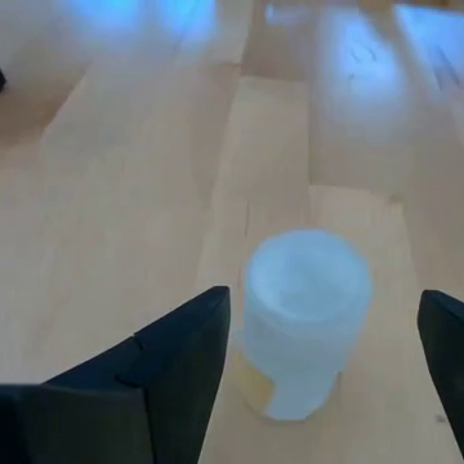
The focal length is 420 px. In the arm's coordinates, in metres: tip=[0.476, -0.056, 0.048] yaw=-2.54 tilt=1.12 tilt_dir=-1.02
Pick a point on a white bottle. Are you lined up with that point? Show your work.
White bottle: pixel (304, 316)
Spot straight below the gripper: (327, 308)
Offset right in the picture ≈ -0.008 m
Offset up in the picture ≈ -0.009 m
Picture right, in the arm's axes = (cos(yaw), sin(yaw)) = (cos(-2.54), sin(-2.54)) = (-0.824, -0.566)
Picture up, in the arm's axes = (-sin(yaw), cos(yaw)) = (0.566, -0.824)
Move = offset right * picture right + offset up * picture up = -0.008 * (-0.824, -0.566) + (-0.009) * (0.566, -0.824) = (0.001, 0.012) m
New position = tip + move = (0.476, -0.056) + (0.001, 0.012) = (0.477, -0.044) m
Length of the move = sqrt(0.001^2 + 0.012^2) = 0.012 m
Lined up (within 0.02 m)? 0.012 < 0.02, so yes
